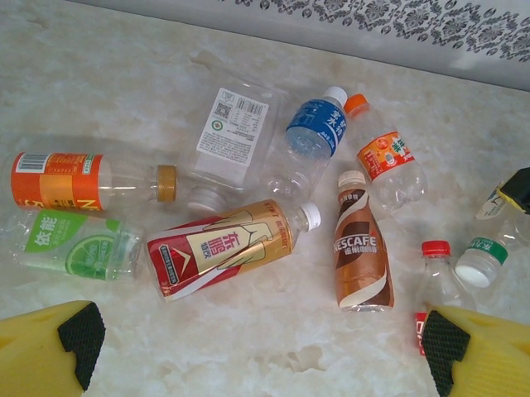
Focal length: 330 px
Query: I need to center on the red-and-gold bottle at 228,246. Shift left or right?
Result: left
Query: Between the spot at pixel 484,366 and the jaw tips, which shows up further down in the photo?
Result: the spot at pixel 484,366
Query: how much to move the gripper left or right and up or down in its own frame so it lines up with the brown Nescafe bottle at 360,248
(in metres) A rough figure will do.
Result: right 0.10 / down 0.12
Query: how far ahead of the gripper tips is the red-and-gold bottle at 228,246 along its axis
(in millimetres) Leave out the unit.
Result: 190
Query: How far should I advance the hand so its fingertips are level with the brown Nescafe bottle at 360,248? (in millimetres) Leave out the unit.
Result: 219
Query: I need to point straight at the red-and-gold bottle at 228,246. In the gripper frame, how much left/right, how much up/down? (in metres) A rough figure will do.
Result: left 0.03 / down 0.10
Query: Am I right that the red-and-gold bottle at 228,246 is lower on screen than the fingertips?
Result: no
